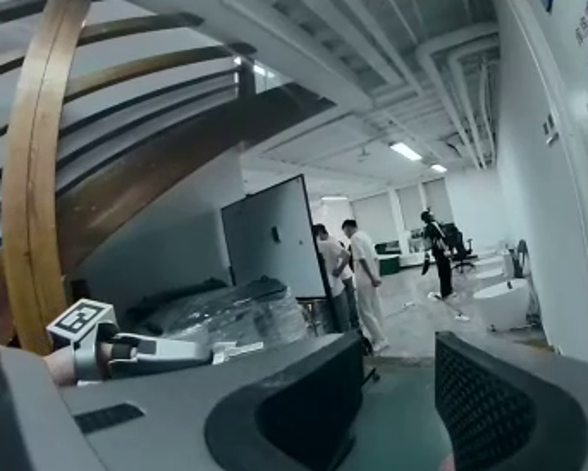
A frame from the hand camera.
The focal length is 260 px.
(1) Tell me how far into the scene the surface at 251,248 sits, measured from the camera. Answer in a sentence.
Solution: The depth of the surface at 251,248 is 241.9 cm.
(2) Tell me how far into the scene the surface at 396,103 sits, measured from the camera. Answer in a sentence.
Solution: The depth of the surface at 396,103 is 194.6 cm.
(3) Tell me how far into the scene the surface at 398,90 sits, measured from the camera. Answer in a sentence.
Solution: The depth of the surface at 398,90 is 185.8 cm.
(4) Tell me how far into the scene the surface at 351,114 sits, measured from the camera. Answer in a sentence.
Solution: The depth of the surface at 351,114 is 228.1 cm.
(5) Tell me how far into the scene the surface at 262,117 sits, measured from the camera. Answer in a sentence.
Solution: The depth of the surface at 262,117 is 138.8 cm.
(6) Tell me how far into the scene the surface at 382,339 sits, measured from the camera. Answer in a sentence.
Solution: The depth of the surface at 382,339 is 299.3 cm.
